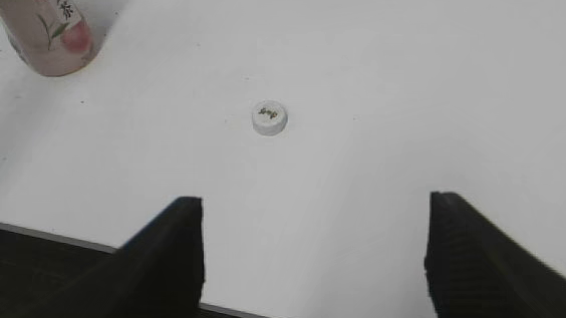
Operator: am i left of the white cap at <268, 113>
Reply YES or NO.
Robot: NO
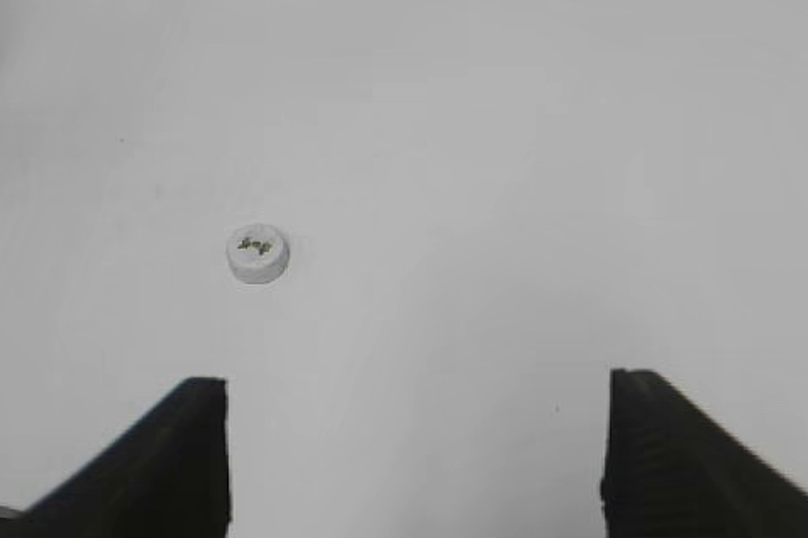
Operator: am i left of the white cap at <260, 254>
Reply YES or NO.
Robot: NO
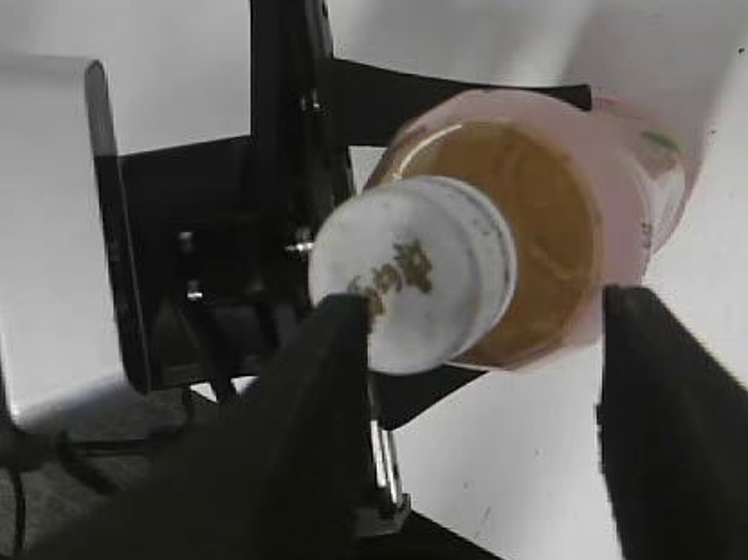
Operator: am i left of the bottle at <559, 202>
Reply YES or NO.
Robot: YES
